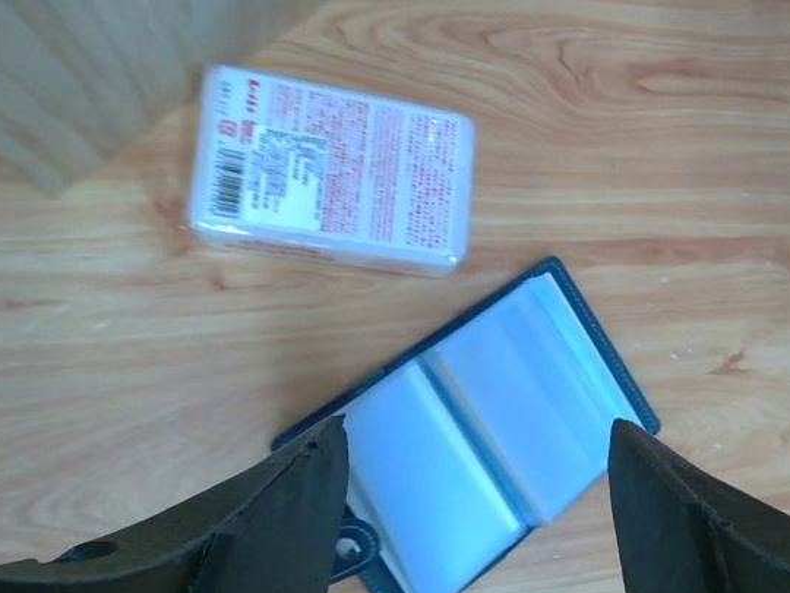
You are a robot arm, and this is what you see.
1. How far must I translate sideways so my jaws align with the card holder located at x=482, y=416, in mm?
right: 1
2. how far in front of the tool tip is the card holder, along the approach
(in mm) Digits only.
77
